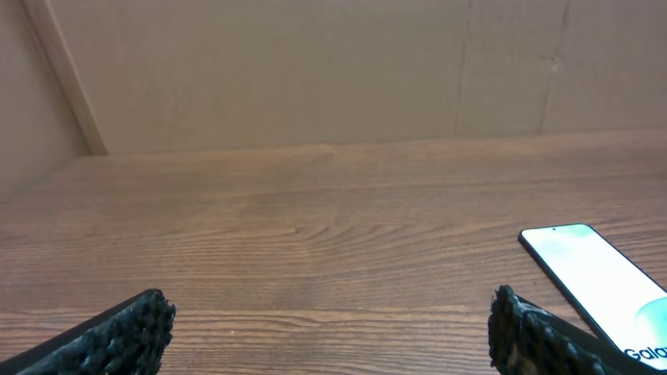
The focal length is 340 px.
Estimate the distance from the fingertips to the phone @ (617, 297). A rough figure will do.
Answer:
I'd put it at 30 centimeters.
